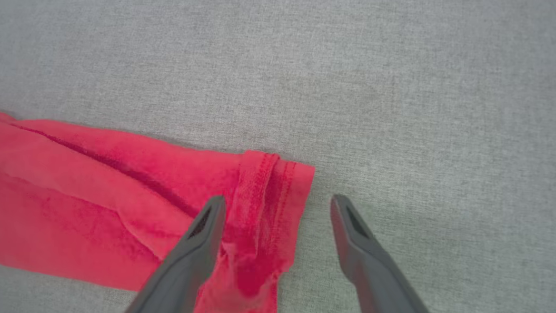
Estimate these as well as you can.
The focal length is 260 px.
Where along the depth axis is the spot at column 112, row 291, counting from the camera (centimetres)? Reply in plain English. I'd say 17.8 centimeters.
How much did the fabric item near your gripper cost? I can't tell from the photo.
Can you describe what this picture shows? A rumpled, folded red cloth lies on a grey woven-looking surface, with the two dark fingers of my gripper open at the bottom of the view.
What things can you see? I can see a folded red cloth, a grey fabric-like surface and the two dark fingers of my gripper.
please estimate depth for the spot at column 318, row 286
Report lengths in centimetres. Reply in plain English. 15.9 centimeters or so.
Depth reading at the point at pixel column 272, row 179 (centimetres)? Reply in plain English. Roughly 15.3 centimeters from the viewpoint.
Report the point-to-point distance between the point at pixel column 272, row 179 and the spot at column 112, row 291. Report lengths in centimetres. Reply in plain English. I'd say 14.4 centimeters.
